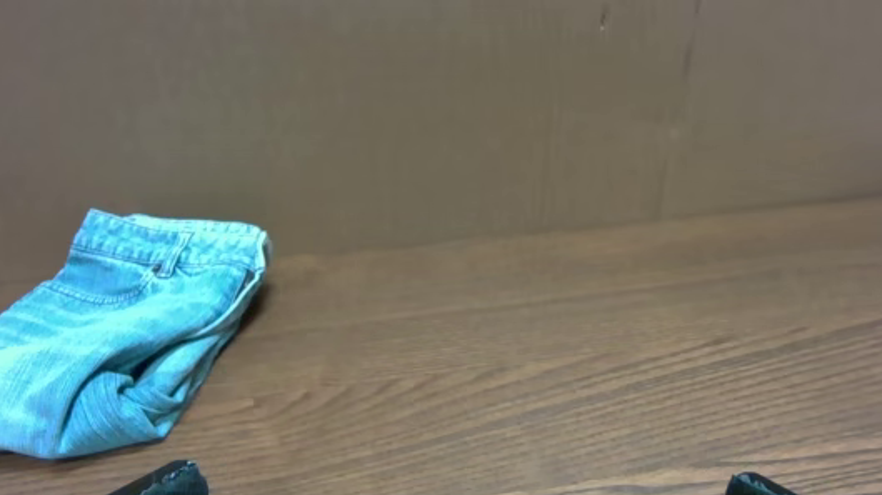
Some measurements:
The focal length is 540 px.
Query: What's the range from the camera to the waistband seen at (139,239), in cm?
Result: 49.1
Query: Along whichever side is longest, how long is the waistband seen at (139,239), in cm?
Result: 18.1
